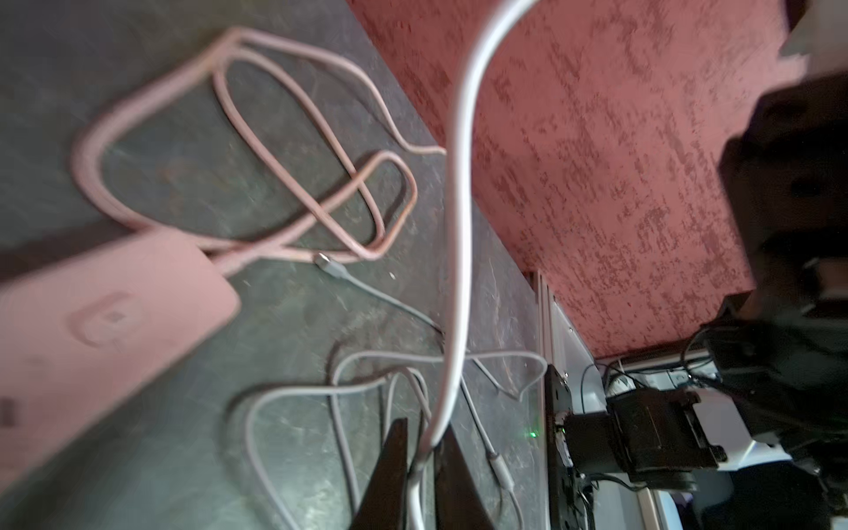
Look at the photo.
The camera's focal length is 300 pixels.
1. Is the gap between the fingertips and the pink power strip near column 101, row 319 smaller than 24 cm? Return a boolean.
True
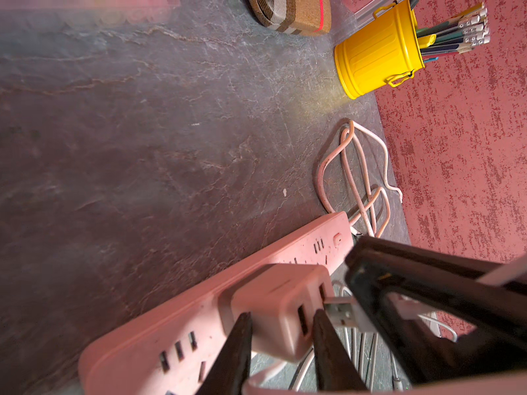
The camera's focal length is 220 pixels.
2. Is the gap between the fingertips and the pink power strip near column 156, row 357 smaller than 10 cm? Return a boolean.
True
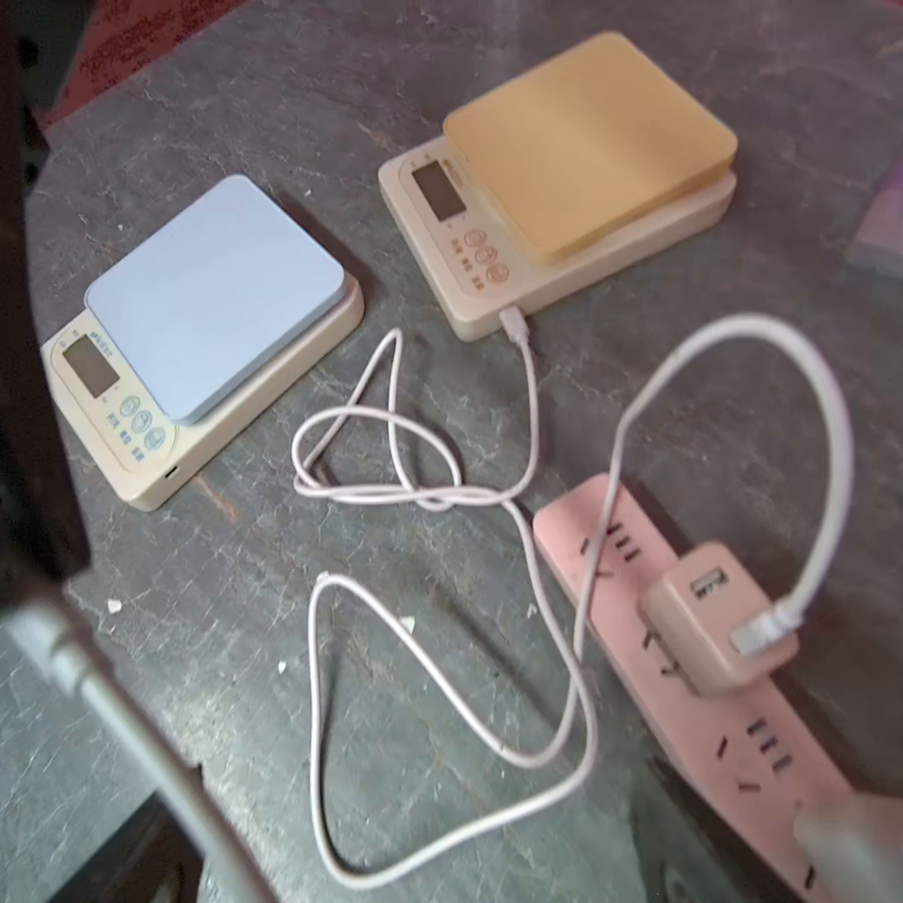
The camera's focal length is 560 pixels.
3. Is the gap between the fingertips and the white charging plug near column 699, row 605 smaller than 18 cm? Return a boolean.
True
